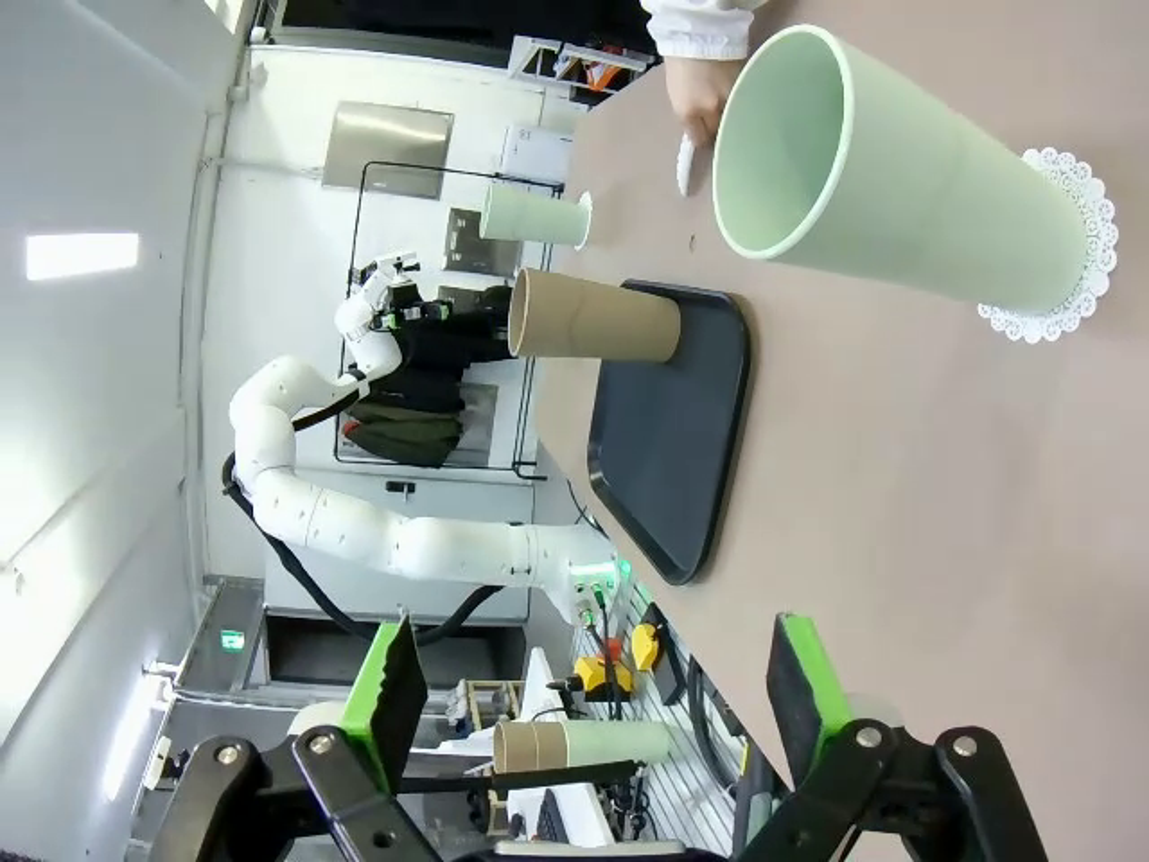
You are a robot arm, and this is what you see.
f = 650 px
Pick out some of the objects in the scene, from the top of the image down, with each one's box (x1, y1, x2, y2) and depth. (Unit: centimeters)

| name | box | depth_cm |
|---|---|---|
| light green cup | [713, 25, 1086, 312] | 24.4 |
| white lace doily | [978, 147, 1118, 345] | 21.9 |
| light green cup | [479, 183, 592, 248] | 92.6 |
| brown paper cup | [508, 268, 680, 363] | 58.0 |
| black tray | [587, 280, 750, 585] | 65.2 |
| brown paper cup | [494, 722, 539, 774] | 82.4 |
| brown paper cup | [533, 722, 567, 770] | 84.6 |

